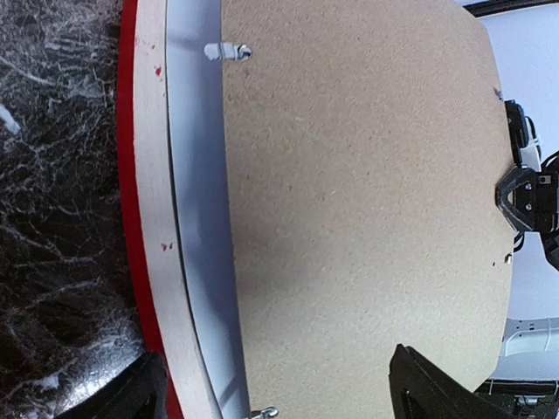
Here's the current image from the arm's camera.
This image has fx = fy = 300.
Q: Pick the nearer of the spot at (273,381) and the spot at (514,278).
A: the spot at (273,381)
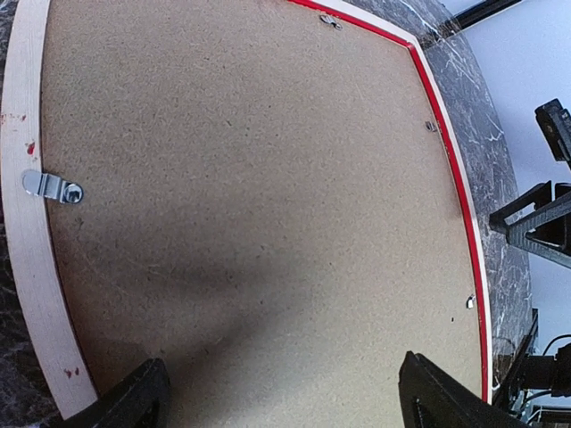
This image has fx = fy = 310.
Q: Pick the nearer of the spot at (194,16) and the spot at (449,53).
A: the spot at (194,16)
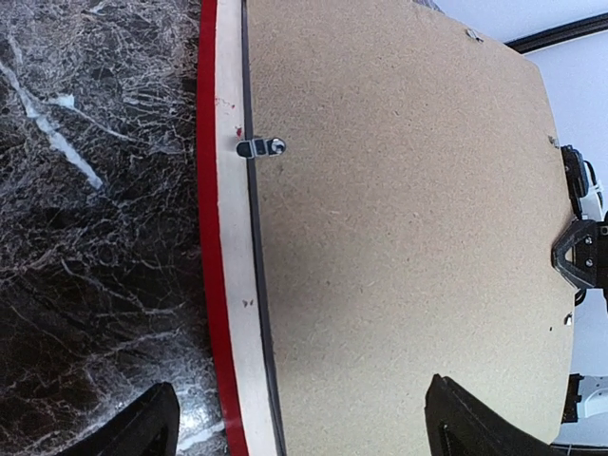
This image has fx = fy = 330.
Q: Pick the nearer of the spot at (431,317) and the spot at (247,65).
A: the spot at (247,65)
